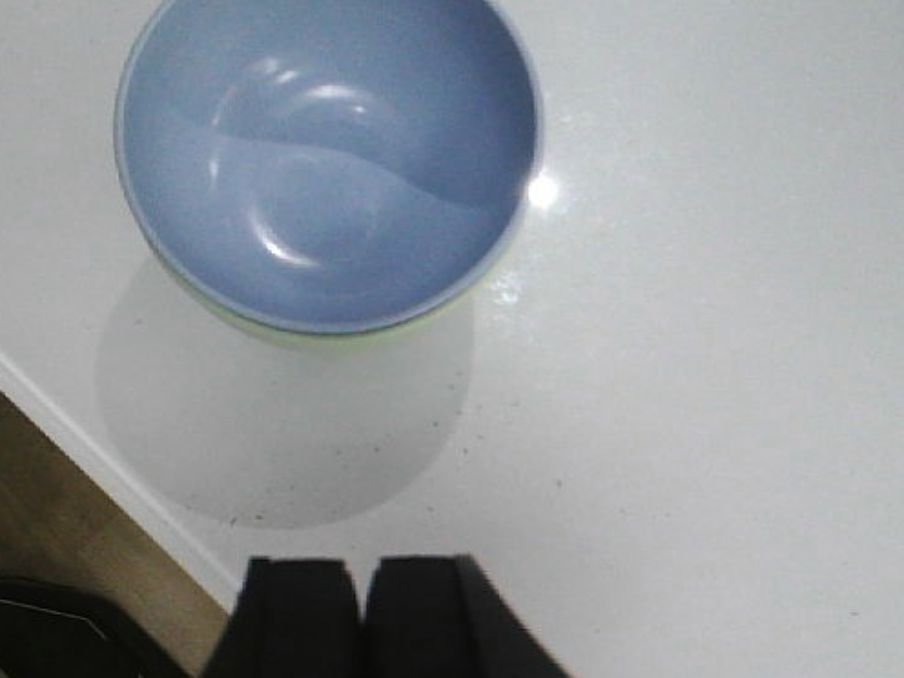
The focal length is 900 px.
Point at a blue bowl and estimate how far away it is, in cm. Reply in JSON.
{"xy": [328, 123], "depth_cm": 34.1}
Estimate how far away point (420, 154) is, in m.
0.334
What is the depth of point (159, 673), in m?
0.974
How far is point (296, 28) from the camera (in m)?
0.322
